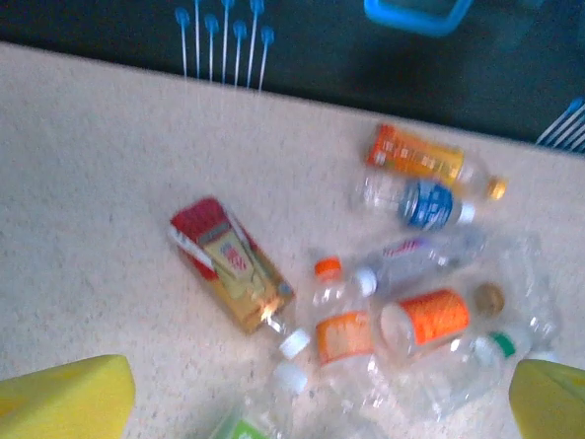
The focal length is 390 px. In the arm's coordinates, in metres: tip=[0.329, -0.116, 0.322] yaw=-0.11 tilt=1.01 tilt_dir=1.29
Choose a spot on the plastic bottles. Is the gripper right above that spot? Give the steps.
Plastic bottles: pixel (435, 316)
Where the gripper would land: (238, 429)
Offset right in the picture ≈ 0.189 m
Offset up in the picture ≈ 0.109 m
Picture right, in the arm's axes = (cos(yaw), sin(yaw)) = (cos(-0.11), sin(-0.11)) = (0.994, -0.110)
Picture up, in the arm's axes = (-sin(yaw), cos(yaw)) = (0.110, 0.994)
Move = offset right × picture right + offset up × picture up = 0.189 × (0.994, -0.110) + 0.109 × (0.110, 0.994) = (0.200, 0.088) m
Target = tip + move = (0.329, -0.116) + (0.200, 0.088) = (0.529, -0.028) m
Distance to move = √(0.200² + 0.088²) = 0.219 m
Lined up (within 0.02 m)? 0.219 ≥ 0.02, so no
